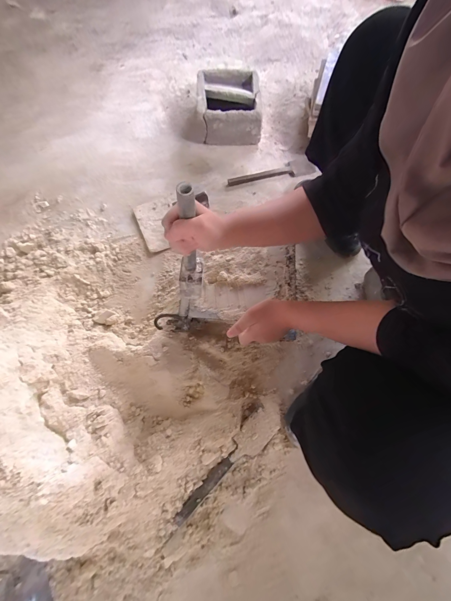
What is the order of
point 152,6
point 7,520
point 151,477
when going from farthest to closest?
point 152,6 → point 151,477 → point 7,520

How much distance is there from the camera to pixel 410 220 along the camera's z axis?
0.20m

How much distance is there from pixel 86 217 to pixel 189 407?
0.61 m

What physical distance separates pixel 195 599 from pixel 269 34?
1.80 meters

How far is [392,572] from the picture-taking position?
494 mm

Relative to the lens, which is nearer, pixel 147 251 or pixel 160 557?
pixel 160 557

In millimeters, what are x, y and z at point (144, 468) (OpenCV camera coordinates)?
(-151, 315, 494)

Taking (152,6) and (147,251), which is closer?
(147,251)

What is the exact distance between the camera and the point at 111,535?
1.593 feet

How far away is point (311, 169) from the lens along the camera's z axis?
809 millimetres

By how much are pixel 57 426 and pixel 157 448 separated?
189 mm

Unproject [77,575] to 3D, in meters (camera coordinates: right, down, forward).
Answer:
(-0.276, 0.513, 0.491)

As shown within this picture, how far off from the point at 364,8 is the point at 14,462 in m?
1.91

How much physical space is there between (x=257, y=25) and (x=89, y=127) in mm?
903

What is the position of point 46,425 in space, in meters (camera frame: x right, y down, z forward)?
(-0.327, 0.227, 0.480)

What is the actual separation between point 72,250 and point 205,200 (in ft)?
1.28

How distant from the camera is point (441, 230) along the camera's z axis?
0.18m

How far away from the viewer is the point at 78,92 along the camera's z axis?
36.93 inches

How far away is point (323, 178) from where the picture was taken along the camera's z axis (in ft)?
1.27

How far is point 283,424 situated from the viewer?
0.57 meters

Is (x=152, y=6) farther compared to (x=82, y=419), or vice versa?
(x=152, y=6)

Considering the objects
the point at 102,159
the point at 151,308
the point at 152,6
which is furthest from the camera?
the point at 152,6

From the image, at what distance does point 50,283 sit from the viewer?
0.64 metres
